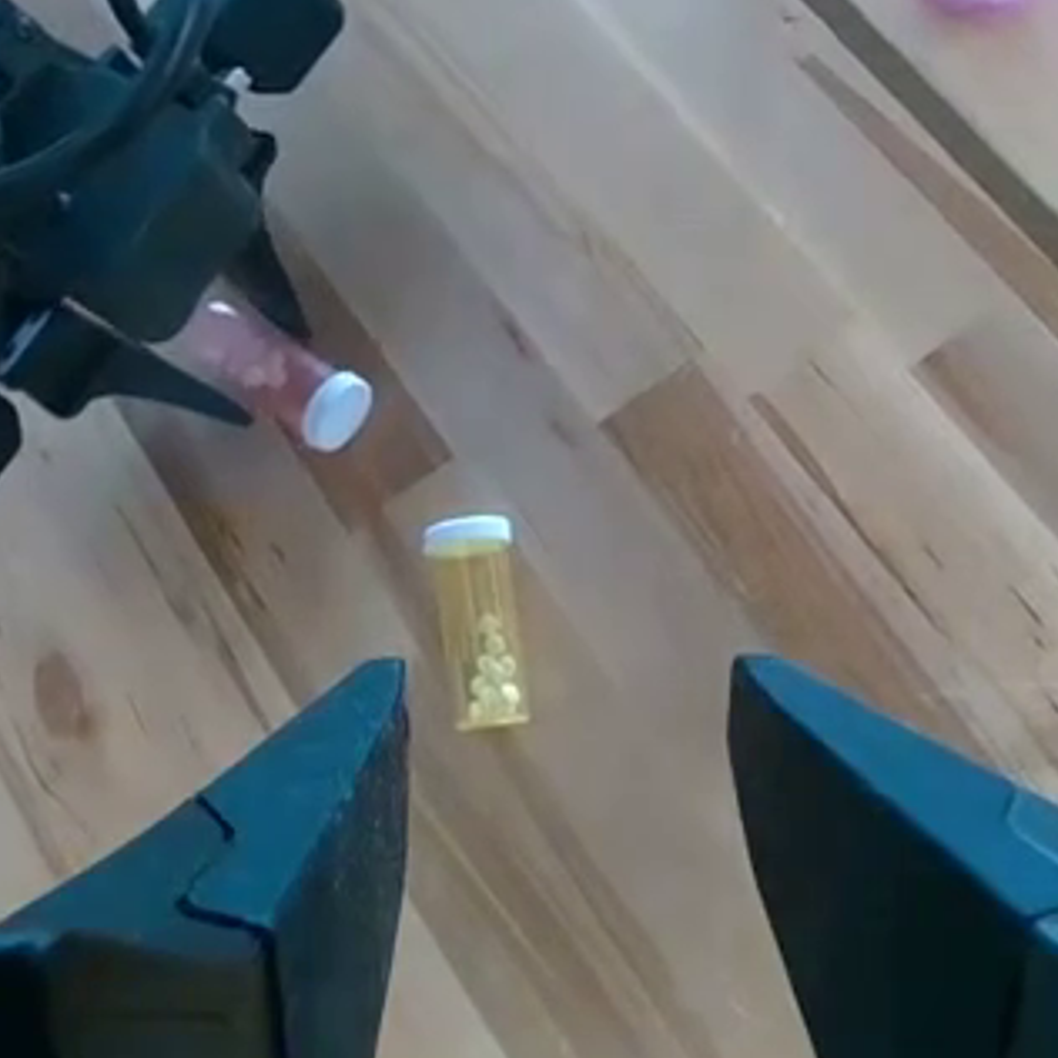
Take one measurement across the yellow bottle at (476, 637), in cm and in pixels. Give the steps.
Real size ≈ 6.5 cm
Opposite edges: (466, 517), (485, 727)
Apparent size = √((485 − 466)² + (727 − 517)²) = 211 px
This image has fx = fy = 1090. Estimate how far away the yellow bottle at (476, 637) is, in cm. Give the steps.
Depth = focal length × real size ÷ apparent size = 1090 × 6.5 ÷ 211 = 33.6 cm
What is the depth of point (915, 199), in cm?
36.2
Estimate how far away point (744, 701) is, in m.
0.101
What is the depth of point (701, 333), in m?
0.360
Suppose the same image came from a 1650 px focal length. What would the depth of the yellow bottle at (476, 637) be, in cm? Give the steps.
Depth = focal length × real size ÷ apparent size = 1650 × 6.5 ÷ 211 = 50.8 cm
